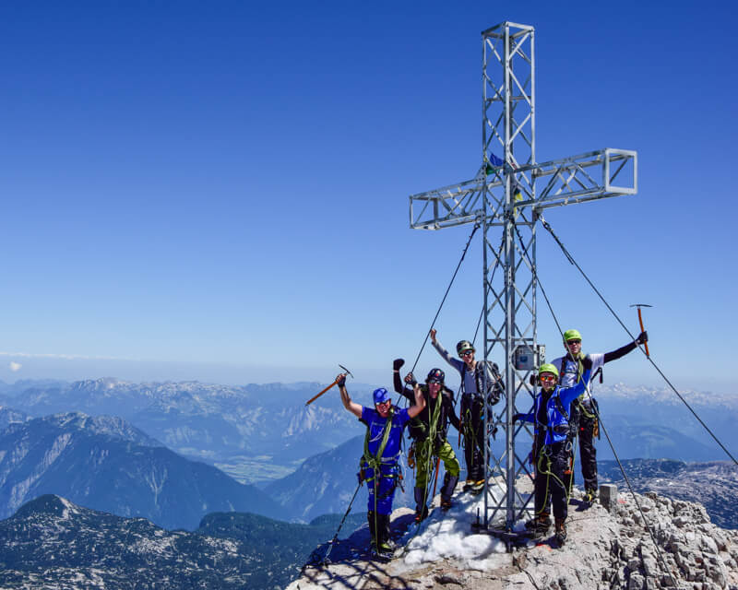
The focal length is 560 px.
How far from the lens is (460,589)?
10.7 metres

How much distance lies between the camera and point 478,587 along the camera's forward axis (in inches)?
420

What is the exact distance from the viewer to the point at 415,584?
11.0 meters

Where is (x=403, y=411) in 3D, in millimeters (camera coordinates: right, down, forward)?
(771, 2602, 12523)

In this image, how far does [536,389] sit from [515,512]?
2912mm

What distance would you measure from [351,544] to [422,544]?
2.49 metres

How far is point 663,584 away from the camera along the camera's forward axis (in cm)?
1029

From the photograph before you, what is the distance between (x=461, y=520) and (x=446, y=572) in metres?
1.96

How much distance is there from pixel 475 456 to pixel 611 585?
432cm

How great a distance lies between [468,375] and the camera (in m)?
14.1

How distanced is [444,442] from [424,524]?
1.96 metres

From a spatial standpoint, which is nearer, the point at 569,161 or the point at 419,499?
the point at 569,161

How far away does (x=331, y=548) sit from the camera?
45.4ft

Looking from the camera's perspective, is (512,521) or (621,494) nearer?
(512,521)

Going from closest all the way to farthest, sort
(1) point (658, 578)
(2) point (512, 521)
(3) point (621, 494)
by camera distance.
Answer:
(1) point (658, 578) < (2) point (512, 521) < (3) point (621, 494)

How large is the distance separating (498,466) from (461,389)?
7.52 feet

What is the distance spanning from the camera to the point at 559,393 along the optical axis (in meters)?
11.6

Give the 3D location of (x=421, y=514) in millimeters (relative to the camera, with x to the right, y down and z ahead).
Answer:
(1285, 5425, 13852)

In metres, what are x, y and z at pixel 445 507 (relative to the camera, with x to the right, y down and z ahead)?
(1.87, 5.23, 13.83)

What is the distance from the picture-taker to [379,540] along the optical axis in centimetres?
1261

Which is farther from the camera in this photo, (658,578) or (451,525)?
(451,525)

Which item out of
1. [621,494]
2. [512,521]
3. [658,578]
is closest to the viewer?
[658,578]

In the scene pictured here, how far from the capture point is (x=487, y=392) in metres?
13.1
